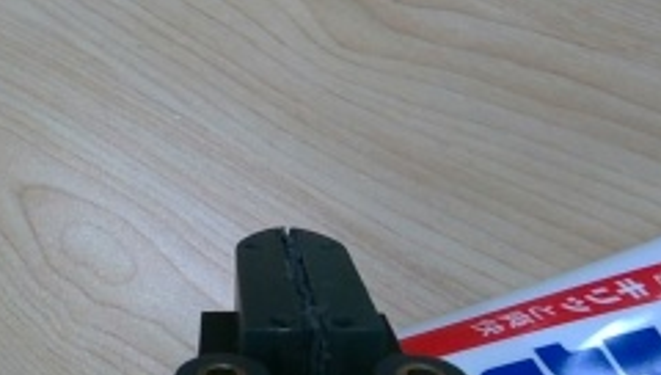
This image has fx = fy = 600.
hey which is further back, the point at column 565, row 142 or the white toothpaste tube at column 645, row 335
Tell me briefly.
That would be the point at column 565, row 142.
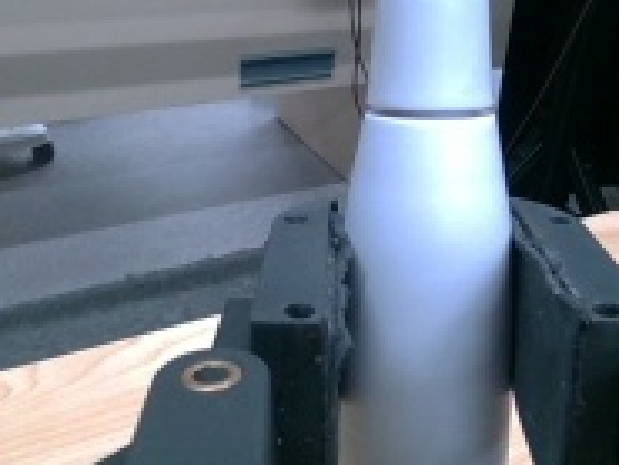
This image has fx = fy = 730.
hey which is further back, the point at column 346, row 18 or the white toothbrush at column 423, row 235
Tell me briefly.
That would be the point at column 346, row 18.
